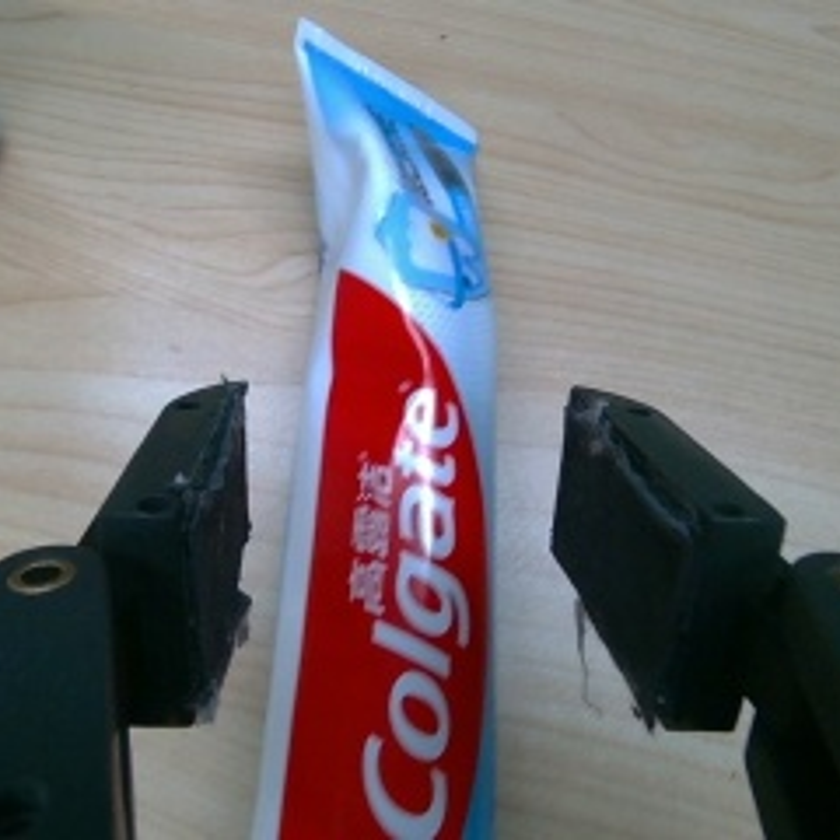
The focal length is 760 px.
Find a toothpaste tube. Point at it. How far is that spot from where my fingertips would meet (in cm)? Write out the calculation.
Where the fingertips would meet: at (401, 464), depth ≈ 11.2 cm
Toothpaste tube: at (397, 526), depth ≈ 12.2 cm
Ahead = object depth - fingertip depth = 12.2 - 11.2 = 1.0 cm
Right of the fingertips ≈ 0.0 cm
Down from the fingertips ≈ 1.1 cm
Distance = √(ahead² + right² + down²) = √(1.0² + 0.0² + 1.1²) = 1.5 cm
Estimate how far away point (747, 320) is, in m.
0.19
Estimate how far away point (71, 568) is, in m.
0.07
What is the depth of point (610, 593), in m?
0.09
